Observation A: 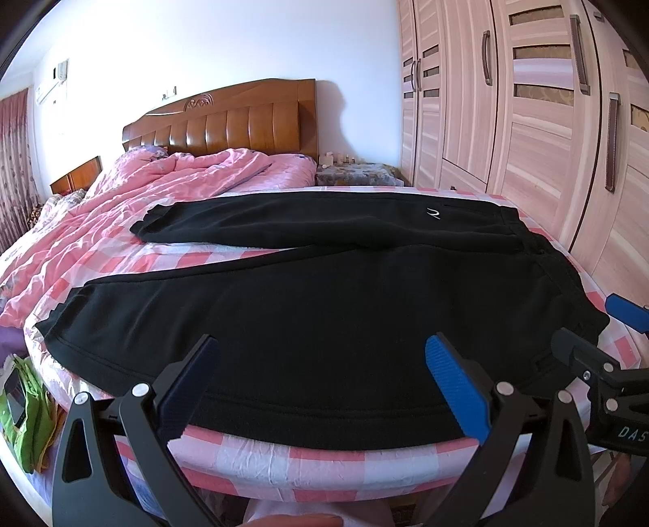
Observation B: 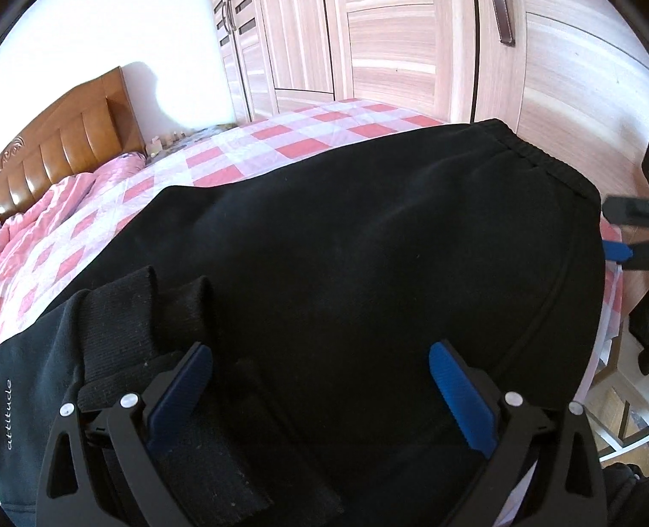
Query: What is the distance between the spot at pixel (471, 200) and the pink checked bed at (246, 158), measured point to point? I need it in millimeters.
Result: 260 millimetres
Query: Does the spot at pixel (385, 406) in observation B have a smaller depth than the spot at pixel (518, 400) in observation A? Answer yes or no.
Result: no
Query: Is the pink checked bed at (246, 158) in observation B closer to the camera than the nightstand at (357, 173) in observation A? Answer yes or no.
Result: yes
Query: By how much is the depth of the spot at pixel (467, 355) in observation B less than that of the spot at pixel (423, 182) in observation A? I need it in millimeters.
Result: 1151 millimetres
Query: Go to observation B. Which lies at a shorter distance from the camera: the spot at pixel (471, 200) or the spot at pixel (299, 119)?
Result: the spot at pixel (471, 200)
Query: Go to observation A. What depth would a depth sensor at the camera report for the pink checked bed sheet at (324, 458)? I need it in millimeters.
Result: 142 millimetres
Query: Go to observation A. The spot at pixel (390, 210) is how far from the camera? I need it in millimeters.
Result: 436 millimetres
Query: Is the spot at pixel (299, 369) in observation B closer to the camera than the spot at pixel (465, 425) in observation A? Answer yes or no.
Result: no
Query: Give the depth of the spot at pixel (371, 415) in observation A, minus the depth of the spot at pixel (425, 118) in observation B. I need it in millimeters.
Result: -216 millimetres
